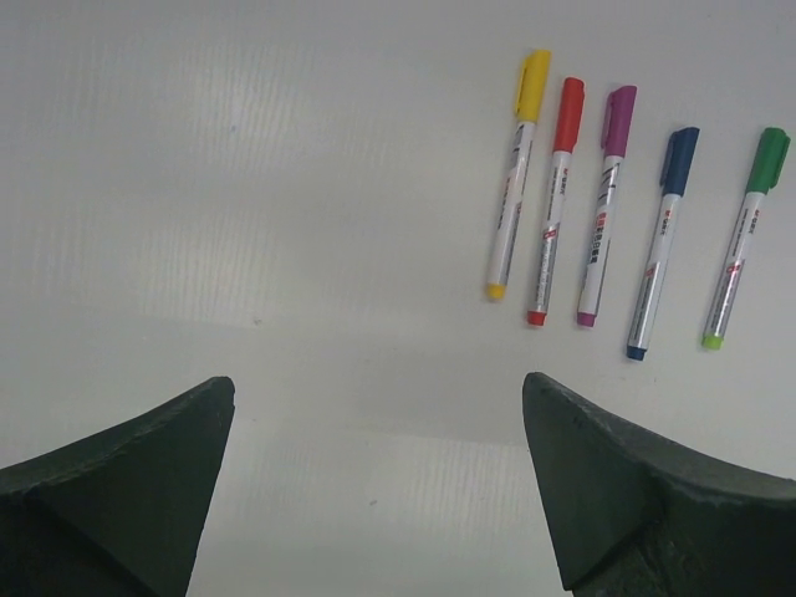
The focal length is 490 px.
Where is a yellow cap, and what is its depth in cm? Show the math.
Pixel: (534, 85)
Opposite edges: (524, 122), (537, 50)
Apparent size = √((537 − 524)² + (122 − 50)²) = 73 px
Real size ≈ 4.1 cm
Depth = focal length × real size / apparent size = 490 × 4.1 / 73 = 27.5 cm
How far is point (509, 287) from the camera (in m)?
0.279
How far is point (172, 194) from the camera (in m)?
0.250
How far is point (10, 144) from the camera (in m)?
0.238
